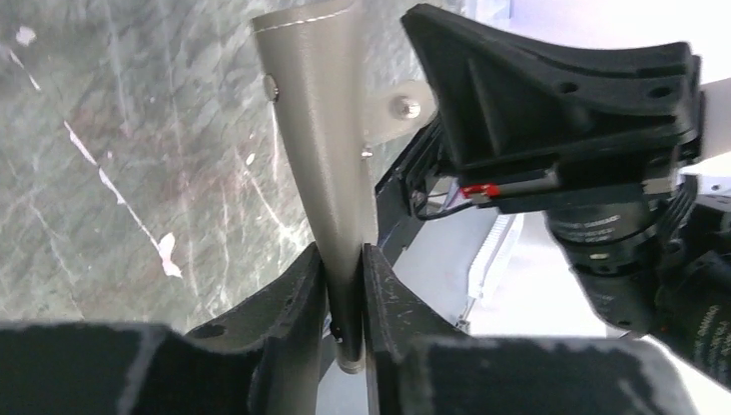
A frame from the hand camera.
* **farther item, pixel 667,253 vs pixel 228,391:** pixel 667,253
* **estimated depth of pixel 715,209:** 0.232 m
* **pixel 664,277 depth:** 0.215 m
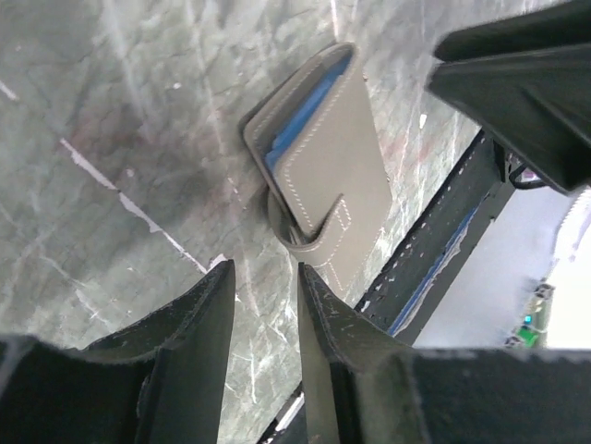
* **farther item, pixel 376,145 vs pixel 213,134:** pixel 376,145
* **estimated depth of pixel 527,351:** 0.034 m
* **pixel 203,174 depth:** 0.168 m
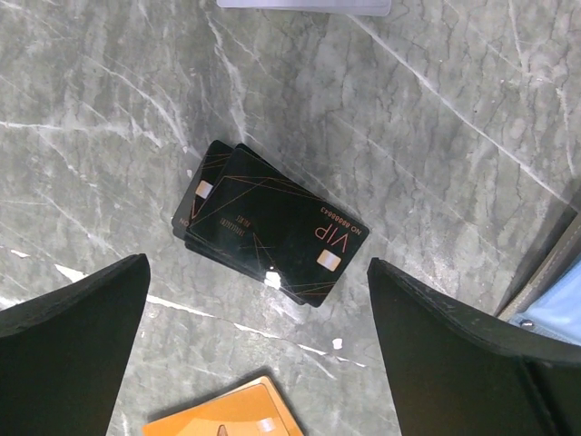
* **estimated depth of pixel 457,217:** 0.216 m
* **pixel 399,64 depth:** 0.205 m
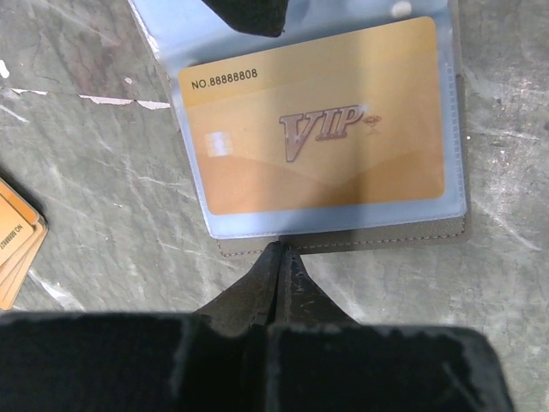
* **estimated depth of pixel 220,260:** 0.175 m
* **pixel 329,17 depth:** 0.113 m
